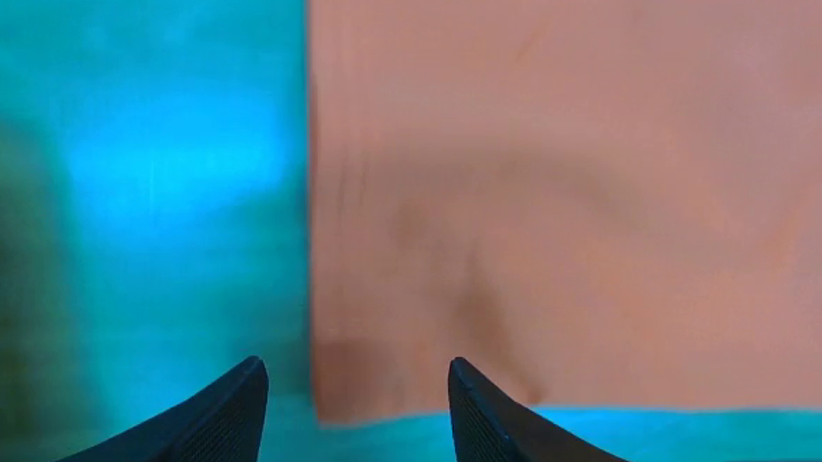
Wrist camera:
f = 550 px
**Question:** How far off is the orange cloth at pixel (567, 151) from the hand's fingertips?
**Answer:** about 0.110 metres

